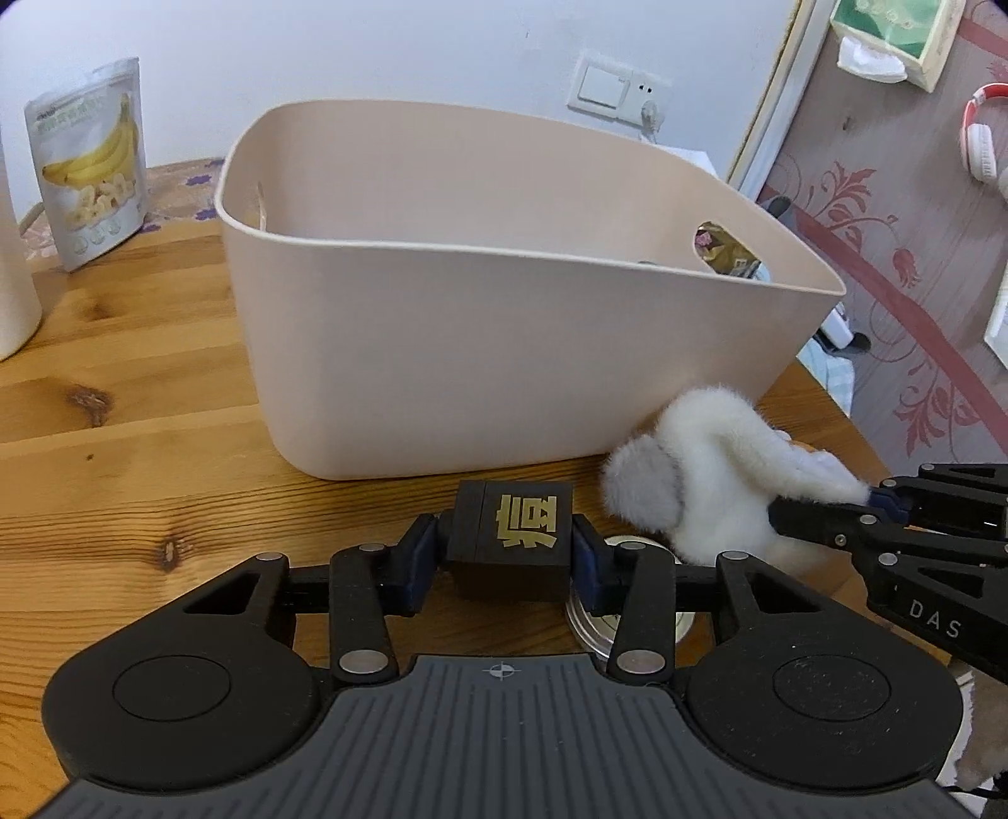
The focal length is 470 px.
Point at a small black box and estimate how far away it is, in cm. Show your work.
Location: (509, 541)
Edges: (449, 539), (570, 542)
Apparent size = sqrt((570 - 449)^2 + (542 - 539)^2) = 121 px
Real size: about 3.5 cm
Depth = focal length * real size / apparent size = 470 * 3.5 / 121 = 13.6 cm
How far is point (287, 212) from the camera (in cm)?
24.6
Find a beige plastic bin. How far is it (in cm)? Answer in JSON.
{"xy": [446, 294], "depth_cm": 11.8}
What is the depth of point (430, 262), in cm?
10.8
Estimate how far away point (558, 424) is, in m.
0.186
